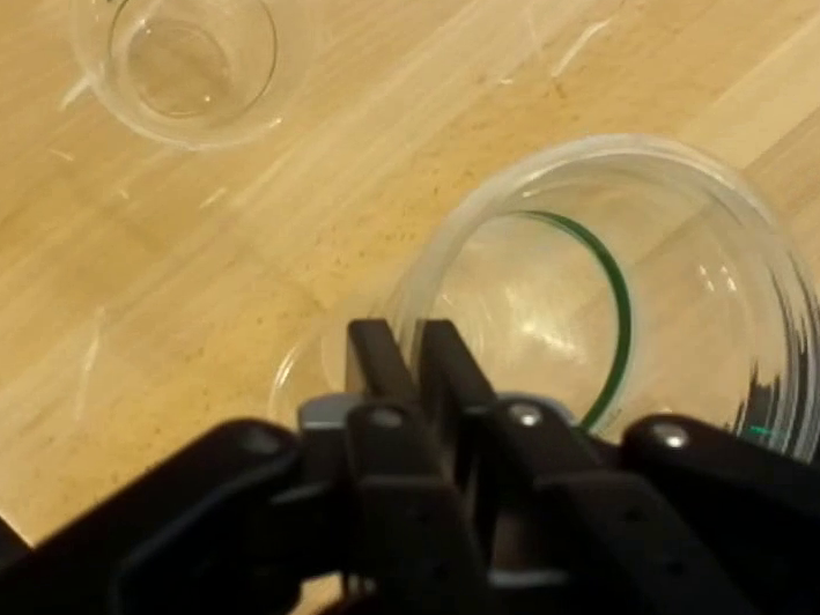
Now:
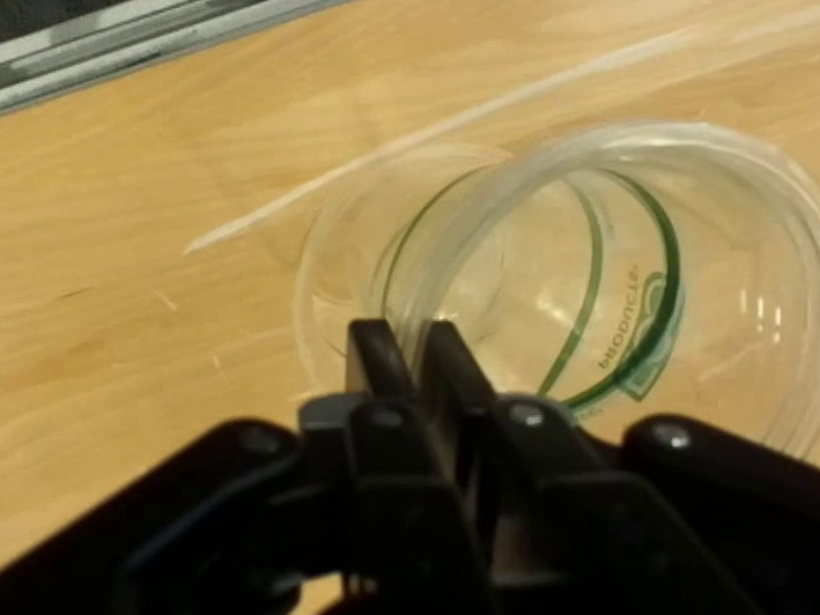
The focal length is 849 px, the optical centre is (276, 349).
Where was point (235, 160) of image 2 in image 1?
[70, 24]
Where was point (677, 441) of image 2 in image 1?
on the gripper
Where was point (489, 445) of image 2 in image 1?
on the gripper
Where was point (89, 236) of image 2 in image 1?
out of view
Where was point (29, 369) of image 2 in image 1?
out of view
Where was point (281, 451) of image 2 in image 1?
on the gripper
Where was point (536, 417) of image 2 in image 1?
on the gripper
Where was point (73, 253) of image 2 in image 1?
out of view
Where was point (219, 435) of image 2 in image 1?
on the gripper
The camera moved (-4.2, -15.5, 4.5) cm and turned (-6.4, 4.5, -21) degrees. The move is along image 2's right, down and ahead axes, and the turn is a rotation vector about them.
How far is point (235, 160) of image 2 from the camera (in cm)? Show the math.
In image 1: (70, 24)
Lens distortion: small
Corrected for the turn = (70, 24) rotated by (6.4, -4.5, 21) degrees = (145, -165)
Parallax in y = -165 − 160 = -325 px
Pixels from centre = -165 − 349 = -514 px
Depth = (focal length × move down − pixels from centre × move ahead) / parallax = (849 × (-15.5) − (-514) × 4.5) / (-325) = (-13159.5 − (-2313)) / (-325) = -10846.5 / (-325) = 33.4 cm
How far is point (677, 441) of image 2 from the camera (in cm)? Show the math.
In image 1: it moves with the camera, so can't triangulate
Estimated depth ≈ 11.8 cm
